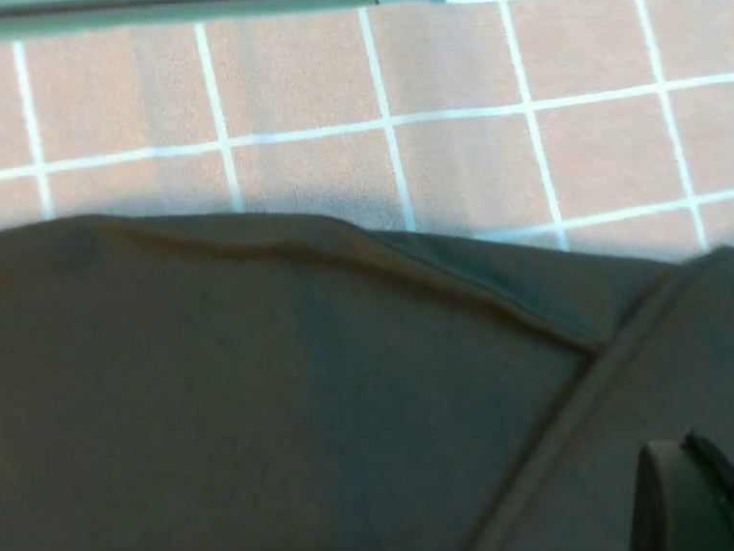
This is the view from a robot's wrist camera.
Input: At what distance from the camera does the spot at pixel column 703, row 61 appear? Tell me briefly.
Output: 28.4 centimetres or so.
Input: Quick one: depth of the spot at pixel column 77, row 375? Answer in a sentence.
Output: It's about 22.5 centimetres away.
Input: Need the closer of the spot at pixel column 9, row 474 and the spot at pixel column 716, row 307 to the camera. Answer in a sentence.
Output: The spot at pixel column 9, row 474 is closest.
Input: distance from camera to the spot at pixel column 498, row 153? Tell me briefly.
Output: 26.3 centimetres or so.
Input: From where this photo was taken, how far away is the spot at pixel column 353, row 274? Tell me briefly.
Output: Around 24.4 centimetres.
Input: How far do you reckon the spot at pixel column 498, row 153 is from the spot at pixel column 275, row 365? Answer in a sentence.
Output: They're about 9.3 centimetres apart.
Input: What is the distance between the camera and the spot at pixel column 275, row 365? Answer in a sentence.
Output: The camera is 23.4 centimetres from the spot at pixel column 275, row 365.
